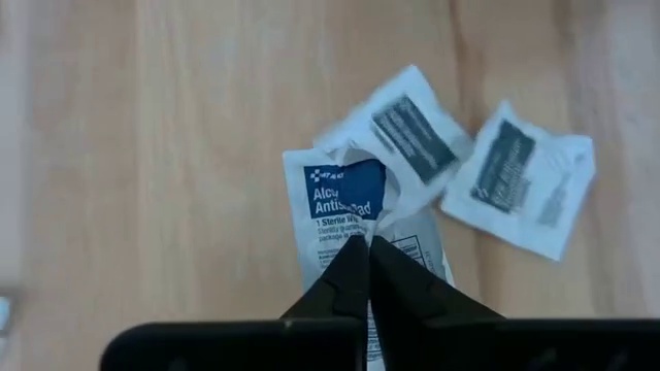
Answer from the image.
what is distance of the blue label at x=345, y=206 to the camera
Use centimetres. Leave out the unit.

13.5

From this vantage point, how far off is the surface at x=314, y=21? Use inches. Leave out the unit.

5.8

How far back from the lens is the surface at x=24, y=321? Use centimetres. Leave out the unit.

13.0

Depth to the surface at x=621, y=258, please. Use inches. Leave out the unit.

5.5

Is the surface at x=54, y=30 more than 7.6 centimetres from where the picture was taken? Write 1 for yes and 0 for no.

1

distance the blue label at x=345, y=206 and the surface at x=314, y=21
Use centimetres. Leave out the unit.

8.3

